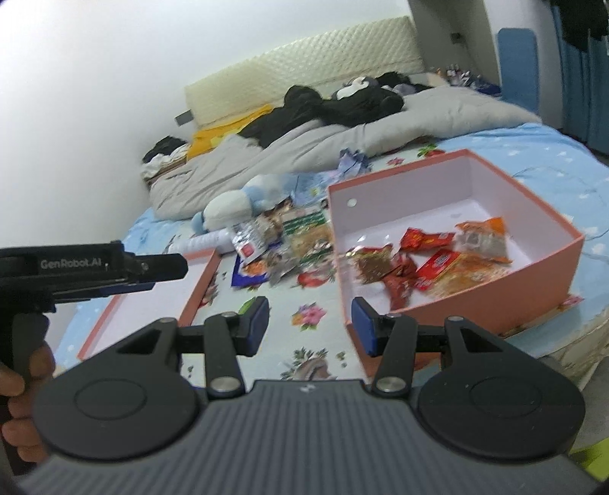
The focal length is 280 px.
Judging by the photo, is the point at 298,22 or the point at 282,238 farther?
the point at 298,22

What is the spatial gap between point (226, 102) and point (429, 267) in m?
2.01

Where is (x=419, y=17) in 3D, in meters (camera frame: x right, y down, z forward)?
(0.822, -1.628, 1.516)

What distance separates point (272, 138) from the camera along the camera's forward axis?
3.588 ft

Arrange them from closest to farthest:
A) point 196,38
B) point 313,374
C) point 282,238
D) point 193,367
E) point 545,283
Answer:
point 545,283
point 313,374
point 193,367
point 282,238
point 196,38

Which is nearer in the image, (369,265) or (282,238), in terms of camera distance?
(369,265)

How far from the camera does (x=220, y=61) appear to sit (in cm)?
182.0

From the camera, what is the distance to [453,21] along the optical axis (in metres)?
1.49

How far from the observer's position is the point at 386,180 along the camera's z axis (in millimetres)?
532

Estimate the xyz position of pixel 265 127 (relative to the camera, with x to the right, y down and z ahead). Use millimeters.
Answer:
(-201, -493, 1206)

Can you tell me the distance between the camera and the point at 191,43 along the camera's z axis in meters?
1.72

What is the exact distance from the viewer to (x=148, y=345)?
0.07m

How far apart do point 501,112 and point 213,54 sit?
79.35 inches

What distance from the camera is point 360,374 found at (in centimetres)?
32.8

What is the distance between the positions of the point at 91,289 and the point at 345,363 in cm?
32.1

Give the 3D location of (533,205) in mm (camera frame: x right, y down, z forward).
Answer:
(324, -44, 313)

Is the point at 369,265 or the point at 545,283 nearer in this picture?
the point at 545,283

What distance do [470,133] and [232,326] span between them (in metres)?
0.96

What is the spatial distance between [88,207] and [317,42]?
1.89 m

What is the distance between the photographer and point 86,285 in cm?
10.9

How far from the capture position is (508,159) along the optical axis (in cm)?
60.9

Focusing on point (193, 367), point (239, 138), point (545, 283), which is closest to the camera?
point (545, 283)

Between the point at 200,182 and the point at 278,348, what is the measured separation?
2.913ft
